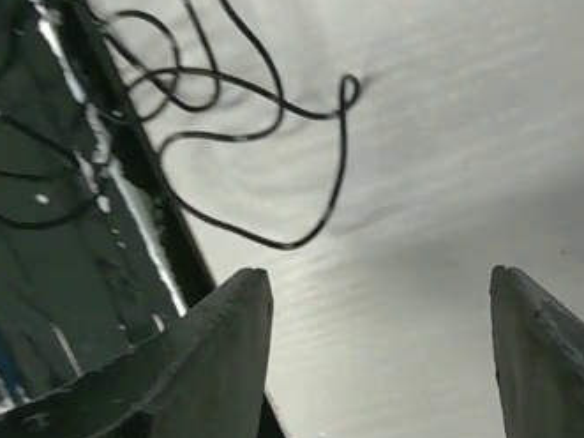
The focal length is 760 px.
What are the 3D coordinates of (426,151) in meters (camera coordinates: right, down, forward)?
(0.028, -0.014, 0.156)

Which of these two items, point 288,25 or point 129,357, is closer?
point 129,357

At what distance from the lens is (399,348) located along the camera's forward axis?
17.3cm

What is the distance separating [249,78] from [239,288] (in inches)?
2.11

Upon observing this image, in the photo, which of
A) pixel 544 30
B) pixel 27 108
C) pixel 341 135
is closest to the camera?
pixel 544 30

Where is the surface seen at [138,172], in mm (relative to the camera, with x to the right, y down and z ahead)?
(-35, -11, 182)

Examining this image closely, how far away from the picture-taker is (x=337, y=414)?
0.184m

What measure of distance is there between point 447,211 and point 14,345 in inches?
4.79

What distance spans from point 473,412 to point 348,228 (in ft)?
0.167

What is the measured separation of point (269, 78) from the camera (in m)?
0.163

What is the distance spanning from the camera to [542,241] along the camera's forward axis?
0.153 meters

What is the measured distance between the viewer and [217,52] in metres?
0.165

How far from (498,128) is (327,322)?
6.0 cm

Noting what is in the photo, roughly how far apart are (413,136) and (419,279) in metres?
0.032

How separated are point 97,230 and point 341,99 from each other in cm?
7.0

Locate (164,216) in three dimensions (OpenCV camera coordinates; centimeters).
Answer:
(-2.9, -0.1, 18.4)

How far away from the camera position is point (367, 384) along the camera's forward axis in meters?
0.179

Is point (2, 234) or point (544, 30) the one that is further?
point (2, 234)

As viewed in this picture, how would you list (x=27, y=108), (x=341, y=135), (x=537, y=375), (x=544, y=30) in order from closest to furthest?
(x=537, y=375)
(x=544, y=30)
(x=341, y=135)
(x=27, y=108)

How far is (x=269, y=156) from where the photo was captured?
0.169 m

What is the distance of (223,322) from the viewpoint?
113mm

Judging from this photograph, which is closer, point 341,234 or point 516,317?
point 516,317

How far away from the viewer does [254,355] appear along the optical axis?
13.0cm
